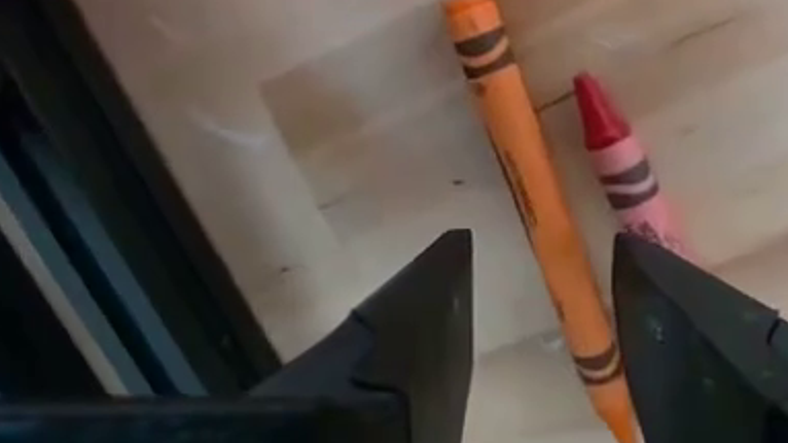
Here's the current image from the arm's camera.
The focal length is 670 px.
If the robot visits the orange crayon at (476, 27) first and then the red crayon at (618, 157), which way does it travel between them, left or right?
right
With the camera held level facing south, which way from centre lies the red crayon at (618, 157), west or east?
west
